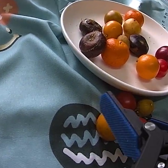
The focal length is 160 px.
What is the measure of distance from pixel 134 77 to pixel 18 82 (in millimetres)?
171

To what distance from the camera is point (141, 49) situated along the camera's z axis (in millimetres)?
264

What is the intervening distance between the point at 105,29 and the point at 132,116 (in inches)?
8.05

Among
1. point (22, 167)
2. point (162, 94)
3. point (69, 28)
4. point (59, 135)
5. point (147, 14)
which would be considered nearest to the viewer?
point (22, 167)

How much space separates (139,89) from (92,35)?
0.101 meters

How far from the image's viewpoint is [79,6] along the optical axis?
0.296 metres

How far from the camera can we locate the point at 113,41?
22.7 centimetres

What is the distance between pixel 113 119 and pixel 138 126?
0.023 m

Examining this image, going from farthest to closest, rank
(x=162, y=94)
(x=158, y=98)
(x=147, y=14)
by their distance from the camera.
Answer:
(x=147, y=14) > (x=158, y=98) > (x=162, y=94)

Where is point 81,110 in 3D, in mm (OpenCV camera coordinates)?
(-2, 32, 190)

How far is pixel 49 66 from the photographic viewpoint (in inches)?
7.98

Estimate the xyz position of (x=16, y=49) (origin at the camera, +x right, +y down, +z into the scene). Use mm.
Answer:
(-99, -49, 216)

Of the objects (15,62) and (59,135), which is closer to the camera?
(59,135)

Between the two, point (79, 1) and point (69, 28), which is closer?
point (69, 28)

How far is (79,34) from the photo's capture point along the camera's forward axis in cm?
26.9

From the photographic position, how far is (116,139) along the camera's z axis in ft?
0.330

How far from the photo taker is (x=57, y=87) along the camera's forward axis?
196mm

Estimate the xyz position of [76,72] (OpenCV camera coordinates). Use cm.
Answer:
(-0.9, -1.4, 19.6)

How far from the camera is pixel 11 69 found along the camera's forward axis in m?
0.197

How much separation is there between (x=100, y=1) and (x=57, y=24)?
13.5cm

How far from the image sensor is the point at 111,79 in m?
0.189

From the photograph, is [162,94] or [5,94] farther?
[162,94]

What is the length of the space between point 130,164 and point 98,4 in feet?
1.022
